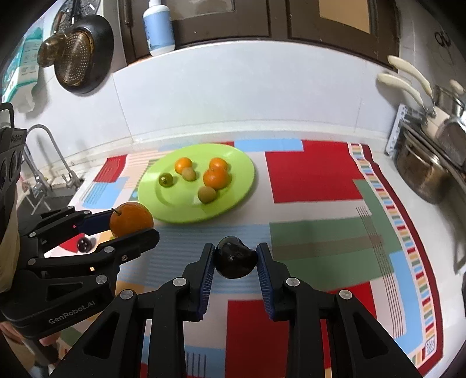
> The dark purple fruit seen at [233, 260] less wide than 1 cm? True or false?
false
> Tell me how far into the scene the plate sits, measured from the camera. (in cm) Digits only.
29
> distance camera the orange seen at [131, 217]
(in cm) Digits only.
13
